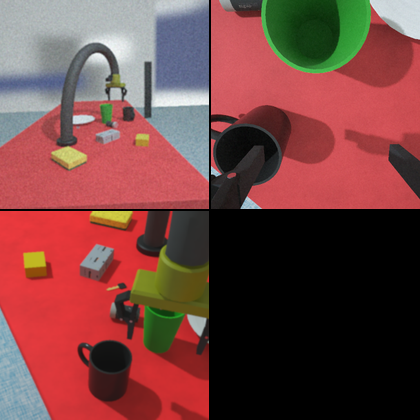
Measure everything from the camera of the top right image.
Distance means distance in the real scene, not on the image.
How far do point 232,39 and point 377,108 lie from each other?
226 mm

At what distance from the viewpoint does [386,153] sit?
27.3 centimetres

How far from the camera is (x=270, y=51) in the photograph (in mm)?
235

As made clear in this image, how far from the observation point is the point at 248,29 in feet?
0.750

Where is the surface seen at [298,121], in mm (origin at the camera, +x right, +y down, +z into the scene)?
(-26, 25, 258)

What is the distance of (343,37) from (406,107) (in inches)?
5.90

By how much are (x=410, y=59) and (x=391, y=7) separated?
0.247ft

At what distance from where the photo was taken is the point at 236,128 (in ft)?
0.730

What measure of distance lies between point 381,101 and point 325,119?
0.287ft

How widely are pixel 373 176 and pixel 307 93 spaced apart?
17.3cm

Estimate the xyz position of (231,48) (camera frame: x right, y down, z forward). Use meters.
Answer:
(-0.116, -0.077, 0.234)

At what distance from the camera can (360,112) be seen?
0.257 m

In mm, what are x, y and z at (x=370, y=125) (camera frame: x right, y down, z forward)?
(84, 31, 262)

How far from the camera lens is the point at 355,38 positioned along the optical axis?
0.468 ft

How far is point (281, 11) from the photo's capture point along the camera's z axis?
154mm

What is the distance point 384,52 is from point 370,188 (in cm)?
21.7

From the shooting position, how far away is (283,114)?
0.808 ft

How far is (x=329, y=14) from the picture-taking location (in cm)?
19.3
